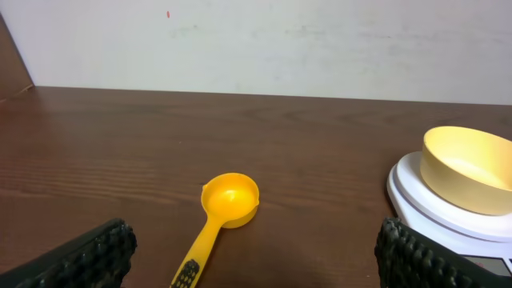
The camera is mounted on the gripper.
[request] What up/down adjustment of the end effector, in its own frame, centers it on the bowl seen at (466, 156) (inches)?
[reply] It's 3.2 inches down.
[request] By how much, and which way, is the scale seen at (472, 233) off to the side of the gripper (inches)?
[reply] 8.5 inches right or so.
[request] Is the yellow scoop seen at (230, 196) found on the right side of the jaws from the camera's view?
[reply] No
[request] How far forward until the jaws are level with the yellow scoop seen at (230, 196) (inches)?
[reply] Something like 7.1 inches.
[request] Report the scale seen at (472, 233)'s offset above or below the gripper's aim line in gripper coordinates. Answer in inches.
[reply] Shift 4.7 inches down.
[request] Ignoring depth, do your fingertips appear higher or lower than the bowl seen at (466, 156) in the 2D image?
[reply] In the 2D image, the fingertips appear lower than the bowl seen at (466, 156).
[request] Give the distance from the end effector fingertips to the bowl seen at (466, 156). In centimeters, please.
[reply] About 34.4 centimeters from the bowl seen at (466, 156).
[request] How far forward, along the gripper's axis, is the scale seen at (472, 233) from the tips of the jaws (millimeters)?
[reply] 121 millimeters more.
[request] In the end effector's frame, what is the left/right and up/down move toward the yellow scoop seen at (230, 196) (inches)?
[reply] It's 1.3 inches left and 4.7 inches down.
